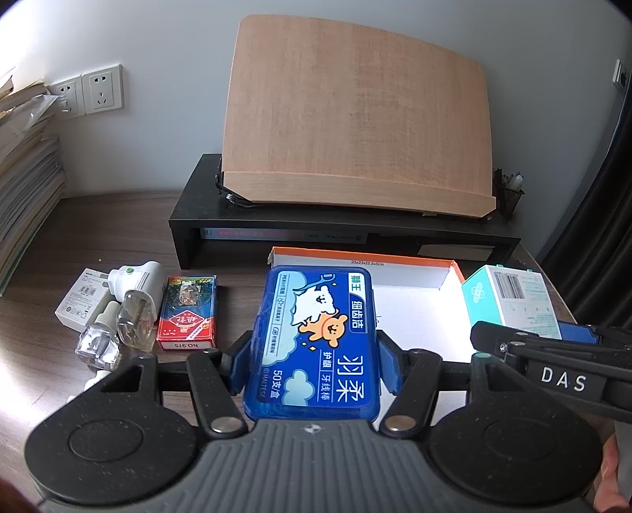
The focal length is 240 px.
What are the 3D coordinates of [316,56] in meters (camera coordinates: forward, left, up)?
(0.260, -0.007, 0.266)

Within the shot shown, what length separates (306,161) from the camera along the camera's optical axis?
0.29 meters

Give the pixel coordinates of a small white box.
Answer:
(79, 300)

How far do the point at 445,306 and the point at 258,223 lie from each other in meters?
0.24

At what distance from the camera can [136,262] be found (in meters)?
0.28

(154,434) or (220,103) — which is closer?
(154,434)

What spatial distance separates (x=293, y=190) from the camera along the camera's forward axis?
27.7 cm

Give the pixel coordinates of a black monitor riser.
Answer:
[340,225]

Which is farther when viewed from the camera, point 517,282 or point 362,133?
point 362,133

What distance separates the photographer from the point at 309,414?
0.09 meters

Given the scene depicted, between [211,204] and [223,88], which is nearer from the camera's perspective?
[211,204]

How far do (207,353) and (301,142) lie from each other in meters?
0.26

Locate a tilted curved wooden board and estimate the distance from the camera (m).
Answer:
[356,118], 0.288 m

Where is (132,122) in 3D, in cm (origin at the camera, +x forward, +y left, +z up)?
(31.7, 30.0, 23.5)

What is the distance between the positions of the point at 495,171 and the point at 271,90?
16.41 inches

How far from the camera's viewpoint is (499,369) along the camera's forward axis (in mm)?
70

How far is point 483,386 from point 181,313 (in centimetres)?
24.8

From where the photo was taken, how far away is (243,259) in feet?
1.05

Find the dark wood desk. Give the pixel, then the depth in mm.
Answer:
(99,233), 311 mm

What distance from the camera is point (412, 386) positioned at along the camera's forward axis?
0.07 meters

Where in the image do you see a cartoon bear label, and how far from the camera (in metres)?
[316, 336], 0.110 metres

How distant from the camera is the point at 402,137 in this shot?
11.78 inches
